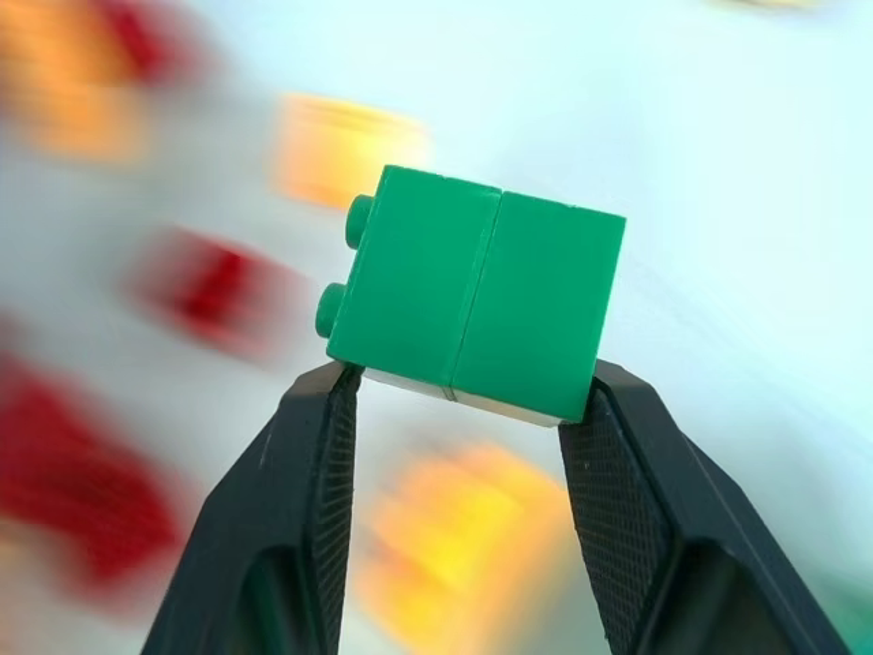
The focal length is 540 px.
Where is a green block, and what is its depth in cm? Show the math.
Location: (396, 321)
Edges: (377, 370), (430, 175)
Span in the image = sqrt((430 - 377)**2 + (370 - 175)**2) = 202 px
Real span ~ 3.4 cm
Depth = focal length * real span / span in the image = 540 * 3.4 / 202 = 9.1 cm
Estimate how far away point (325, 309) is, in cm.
9.3
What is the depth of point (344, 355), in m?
0.09
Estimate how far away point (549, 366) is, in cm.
8.2
